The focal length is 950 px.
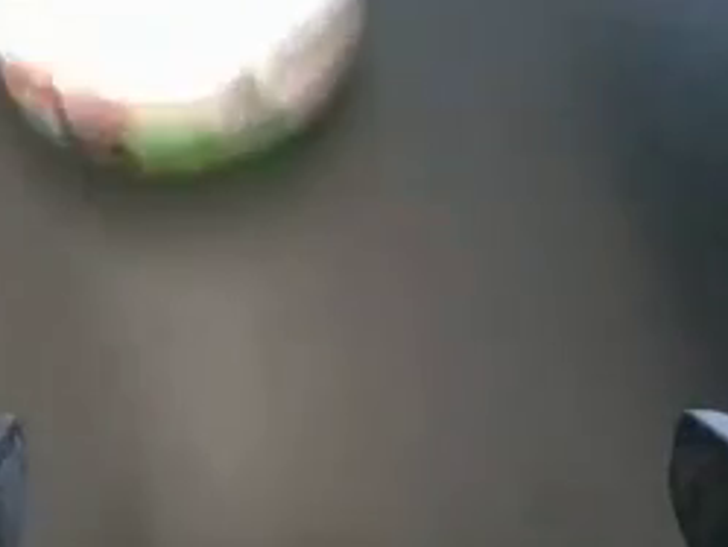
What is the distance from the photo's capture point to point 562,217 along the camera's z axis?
0.203 m

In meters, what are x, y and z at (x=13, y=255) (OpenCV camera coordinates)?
(-0.074, -0.004, 0.196)

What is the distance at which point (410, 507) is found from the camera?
7.06 inches

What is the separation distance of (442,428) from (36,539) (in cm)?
8.1

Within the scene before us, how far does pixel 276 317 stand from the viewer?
19.2cm

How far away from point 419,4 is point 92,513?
0.133 m

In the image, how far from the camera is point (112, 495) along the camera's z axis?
17.8 centimetres

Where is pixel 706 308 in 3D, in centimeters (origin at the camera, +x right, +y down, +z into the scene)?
(6.8, 0.7, 19.6)

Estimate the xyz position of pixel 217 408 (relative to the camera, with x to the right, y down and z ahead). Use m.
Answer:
(-0.029, 0.027, 0.185)

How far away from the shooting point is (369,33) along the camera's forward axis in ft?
0.715

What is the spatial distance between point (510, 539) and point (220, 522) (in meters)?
0.054

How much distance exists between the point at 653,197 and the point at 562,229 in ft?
0.068

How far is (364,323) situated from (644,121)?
0.077 metres

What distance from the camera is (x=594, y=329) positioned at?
7.63 inches

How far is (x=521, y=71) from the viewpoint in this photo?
0.708 ft

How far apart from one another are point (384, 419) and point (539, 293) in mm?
41

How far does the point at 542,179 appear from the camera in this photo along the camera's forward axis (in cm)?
20.6

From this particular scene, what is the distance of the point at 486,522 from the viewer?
17.9 centimetres
